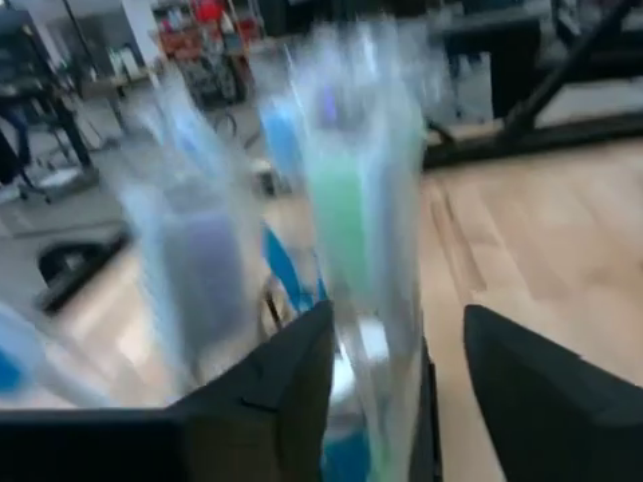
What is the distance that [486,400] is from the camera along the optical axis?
87 millimetres

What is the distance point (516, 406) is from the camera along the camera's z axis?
0.245 ft

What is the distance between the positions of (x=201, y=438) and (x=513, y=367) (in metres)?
0.058

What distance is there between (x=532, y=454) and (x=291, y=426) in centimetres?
4.1

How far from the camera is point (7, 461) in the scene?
39 millimetres

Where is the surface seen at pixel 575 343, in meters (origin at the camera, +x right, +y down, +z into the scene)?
(0.184, 0.074, 0.296)

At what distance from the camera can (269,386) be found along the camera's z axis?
0.066 m

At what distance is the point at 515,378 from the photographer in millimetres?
75

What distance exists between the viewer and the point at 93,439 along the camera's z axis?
0.037m

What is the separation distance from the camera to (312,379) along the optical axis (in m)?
0.080

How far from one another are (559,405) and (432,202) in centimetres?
51.0

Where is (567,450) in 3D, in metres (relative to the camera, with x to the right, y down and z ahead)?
(0.036, 0.030, 0.059)

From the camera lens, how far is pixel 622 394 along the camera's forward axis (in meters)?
0.058
